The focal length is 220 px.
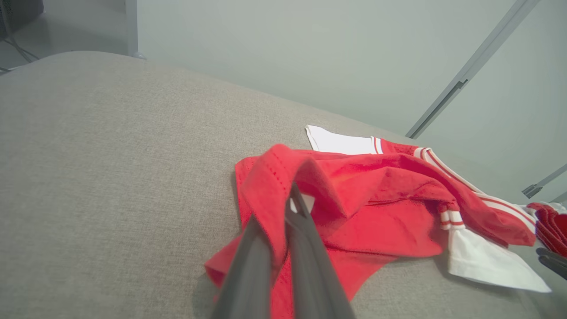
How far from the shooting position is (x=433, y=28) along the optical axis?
0.570 m

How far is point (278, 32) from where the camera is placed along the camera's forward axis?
0.555 meters

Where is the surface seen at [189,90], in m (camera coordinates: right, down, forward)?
(-0.128, -0.093, 0.309)

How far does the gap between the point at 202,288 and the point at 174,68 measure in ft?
1.061

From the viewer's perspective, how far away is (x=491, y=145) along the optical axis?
2.741 feet

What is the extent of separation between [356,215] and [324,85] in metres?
0.545

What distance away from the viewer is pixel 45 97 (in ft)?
0.707

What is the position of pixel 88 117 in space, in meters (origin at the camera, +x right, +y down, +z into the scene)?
(-0.190, -0.039, 0.213)

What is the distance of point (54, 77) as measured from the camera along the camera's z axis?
0.802ft

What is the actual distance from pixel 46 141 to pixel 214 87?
21.0cm

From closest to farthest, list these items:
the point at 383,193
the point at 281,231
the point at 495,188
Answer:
1. the point at 281,231
2. the point at 383,193
3. the point at 495,188

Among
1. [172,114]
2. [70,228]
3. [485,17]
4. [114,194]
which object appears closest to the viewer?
[70,228]

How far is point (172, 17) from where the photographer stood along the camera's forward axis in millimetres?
529

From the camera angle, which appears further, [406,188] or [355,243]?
[406,188]

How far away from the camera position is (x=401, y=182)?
0.685ft

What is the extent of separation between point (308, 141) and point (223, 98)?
0.458ft

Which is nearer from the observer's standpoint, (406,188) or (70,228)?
(70,228)

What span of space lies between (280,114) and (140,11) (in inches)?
18.81

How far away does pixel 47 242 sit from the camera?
0.130 m

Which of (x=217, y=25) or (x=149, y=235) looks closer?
(x=149, y=235)

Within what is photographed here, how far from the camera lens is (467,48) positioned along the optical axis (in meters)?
0.606

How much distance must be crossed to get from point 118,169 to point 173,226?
71mm

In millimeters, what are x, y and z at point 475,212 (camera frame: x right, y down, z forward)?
(210, 61, 227)
